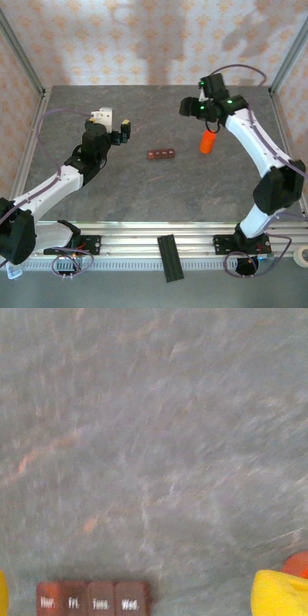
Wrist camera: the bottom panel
To center the bar near (93, 604) on the tool axis, the gripper moves 3 cm left and 18 cm down.
Looking down the gripper's axis, the fingertips are behind the bar near (93, 604) by 15 cm.
